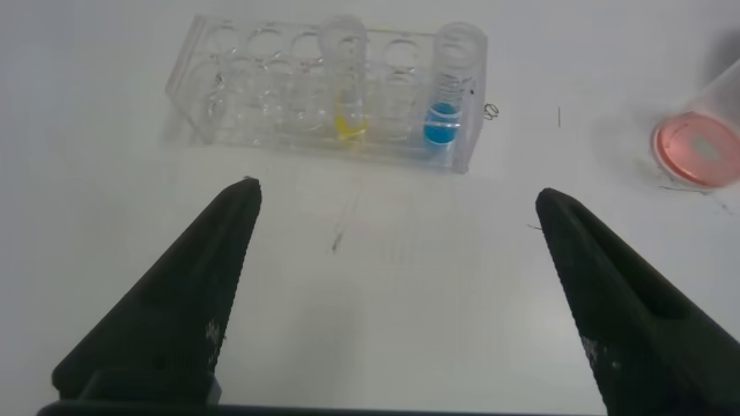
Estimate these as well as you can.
the depth at point <549, 47>? Measure in m. A rough figure will do. Just the number.
0.37
Is the camera more than 0.2m away from point <717, 154>? Reply YES or NO.
YES
Give me the direct distance from point <717, 154> to point <227, 272>. Measure in m. A rough figure will do. Just the number.
0.41
How far does point <162, 363> sit from point <549, 47>? Measure in m. A rough figure will do. Just the number.
0.42
